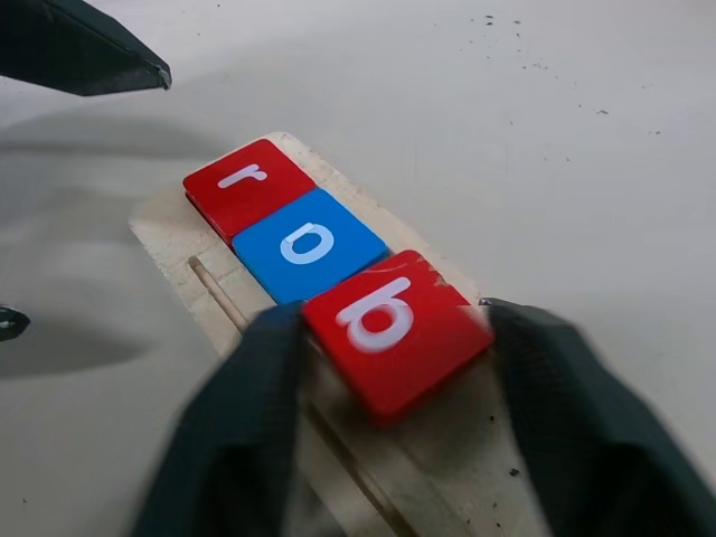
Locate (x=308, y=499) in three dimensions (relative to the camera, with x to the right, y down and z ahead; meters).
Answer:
(-0.009, 0.047, 0.090)

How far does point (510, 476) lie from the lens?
0.087m

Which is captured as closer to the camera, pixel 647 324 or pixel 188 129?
pixel 647 324

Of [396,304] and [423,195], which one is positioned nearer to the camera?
[396,304]

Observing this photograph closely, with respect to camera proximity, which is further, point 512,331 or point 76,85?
point 76,85

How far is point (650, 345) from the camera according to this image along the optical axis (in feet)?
0.344

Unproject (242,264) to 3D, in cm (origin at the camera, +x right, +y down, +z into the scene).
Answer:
(-3.0, -0.1, 12.1)

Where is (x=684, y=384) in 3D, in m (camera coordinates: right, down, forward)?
(0.075, 0.026, 0.099)

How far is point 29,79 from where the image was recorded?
0.119 m

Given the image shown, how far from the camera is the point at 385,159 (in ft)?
0.496

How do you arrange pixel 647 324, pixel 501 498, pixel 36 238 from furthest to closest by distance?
pixel 36 238 → pixel 647 324 → pixel 501 498

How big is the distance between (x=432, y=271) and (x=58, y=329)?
0.332ft

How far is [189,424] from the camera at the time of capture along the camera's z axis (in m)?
0.065

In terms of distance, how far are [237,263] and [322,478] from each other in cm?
6.0

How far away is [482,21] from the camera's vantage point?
8.10 inches

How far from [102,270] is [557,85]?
176 millimetres

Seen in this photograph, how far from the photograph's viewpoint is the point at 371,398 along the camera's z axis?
0.291ft

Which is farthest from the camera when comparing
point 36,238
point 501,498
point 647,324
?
point 36,238

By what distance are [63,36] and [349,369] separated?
0.110m

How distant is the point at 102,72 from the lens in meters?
0.116

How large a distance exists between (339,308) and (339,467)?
3.4 cm

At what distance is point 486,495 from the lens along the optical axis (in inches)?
3.36

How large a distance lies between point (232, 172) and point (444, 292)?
74mm
